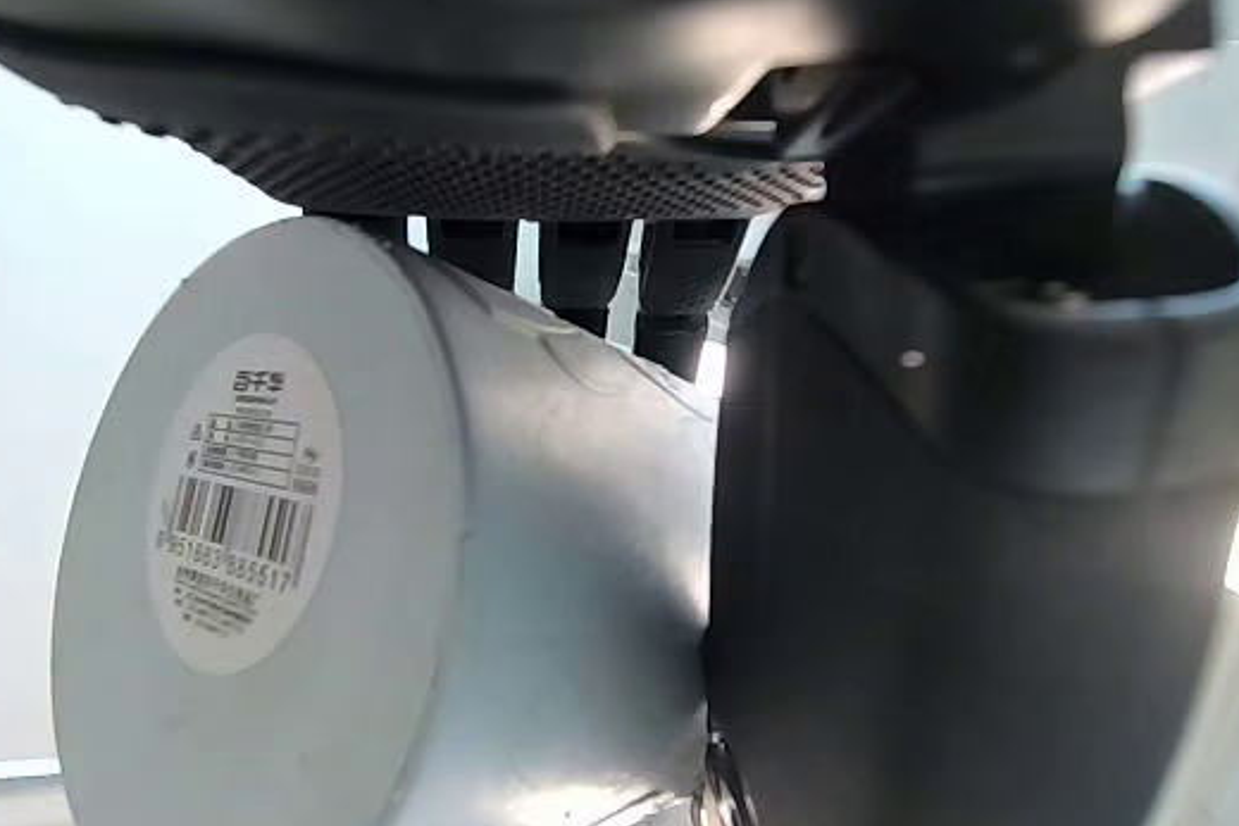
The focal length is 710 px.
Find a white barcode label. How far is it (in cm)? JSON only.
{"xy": [246, 496], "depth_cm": 6.9}
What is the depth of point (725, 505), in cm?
6.1
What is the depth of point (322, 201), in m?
0.08
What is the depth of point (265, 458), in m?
0.07
